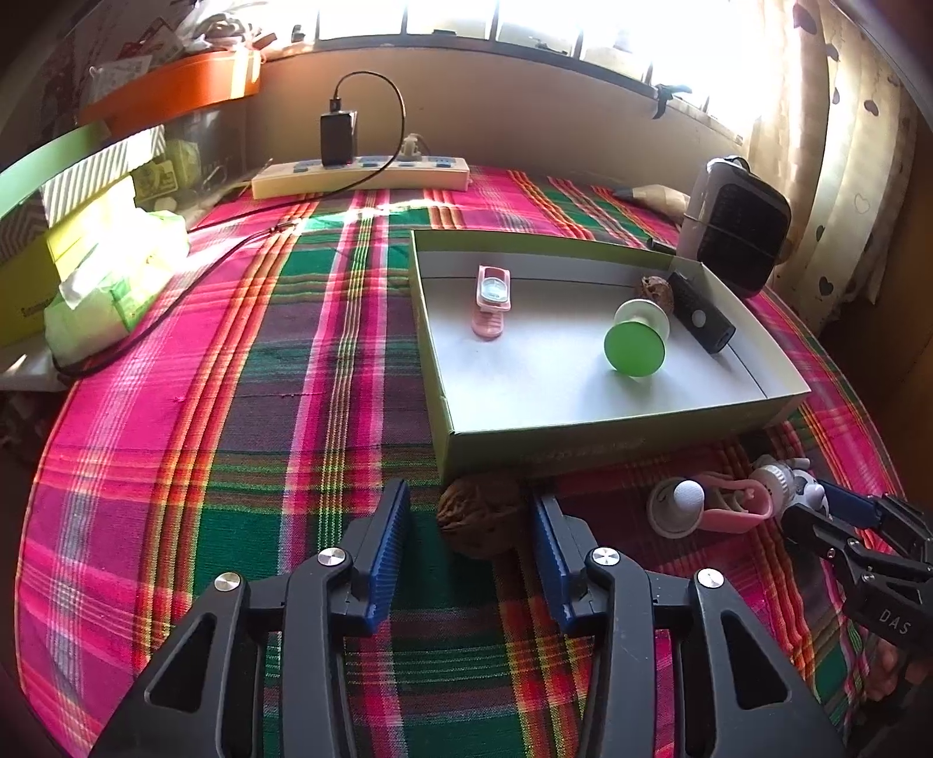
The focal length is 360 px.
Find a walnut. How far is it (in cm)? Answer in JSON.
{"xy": [481, 511], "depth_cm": 10.7}
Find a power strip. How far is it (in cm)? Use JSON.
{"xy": [435, 172], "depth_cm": 33.6}
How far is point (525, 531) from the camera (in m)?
0.112
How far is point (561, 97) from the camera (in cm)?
41.1
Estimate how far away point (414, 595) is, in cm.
10.5
